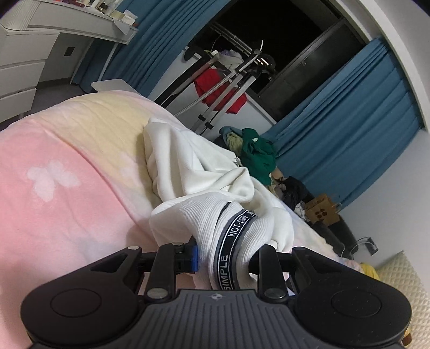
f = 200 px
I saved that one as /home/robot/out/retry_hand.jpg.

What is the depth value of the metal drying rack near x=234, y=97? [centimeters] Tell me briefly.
114 cm, roughly.

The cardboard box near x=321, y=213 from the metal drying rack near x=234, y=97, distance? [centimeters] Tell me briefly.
It's about 143 cm.

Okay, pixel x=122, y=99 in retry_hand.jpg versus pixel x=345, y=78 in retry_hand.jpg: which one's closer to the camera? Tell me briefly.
Pixel x=122, y=99 in retry_hand.jpg is closer.

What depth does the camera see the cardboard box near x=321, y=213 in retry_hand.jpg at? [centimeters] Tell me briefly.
Estimated at 184 cm.

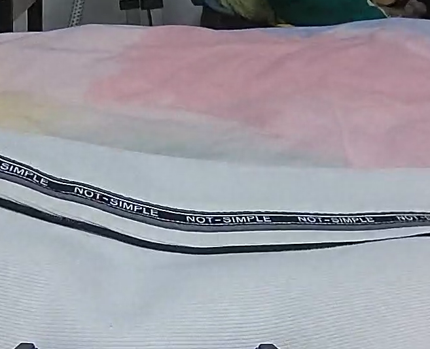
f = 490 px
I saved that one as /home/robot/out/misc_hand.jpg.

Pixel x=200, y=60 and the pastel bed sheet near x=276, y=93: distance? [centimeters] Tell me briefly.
It comes to 9 cm.

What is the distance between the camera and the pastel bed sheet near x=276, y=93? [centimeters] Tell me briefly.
The camera is 43 cm from the pastel bed sheet near x=276, y=93.

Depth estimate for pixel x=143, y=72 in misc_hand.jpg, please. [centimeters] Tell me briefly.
The depth is 44 cm.

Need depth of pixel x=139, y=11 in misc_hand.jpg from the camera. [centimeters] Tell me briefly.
It's about 124 cm away.

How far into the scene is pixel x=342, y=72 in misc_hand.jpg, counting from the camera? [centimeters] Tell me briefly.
Roughly 48 cm.

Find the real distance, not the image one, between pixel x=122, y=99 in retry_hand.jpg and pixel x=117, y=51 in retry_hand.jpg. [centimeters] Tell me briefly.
~147 cm

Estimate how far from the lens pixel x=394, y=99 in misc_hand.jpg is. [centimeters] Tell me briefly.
Around 44 cm.

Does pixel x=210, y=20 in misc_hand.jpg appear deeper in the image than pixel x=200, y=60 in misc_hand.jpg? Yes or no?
yes

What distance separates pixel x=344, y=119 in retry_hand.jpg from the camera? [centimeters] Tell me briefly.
Its depth is about 160 cm.

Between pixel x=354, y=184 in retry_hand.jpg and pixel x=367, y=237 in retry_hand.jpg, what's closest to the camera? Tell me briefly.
Pixel x=367, y=237 in retry_hand.jpg is closer to the camera.

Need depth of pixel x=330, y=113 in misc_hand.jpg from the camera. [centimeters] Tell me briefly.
Roughly 41 cm from the viewpoint.

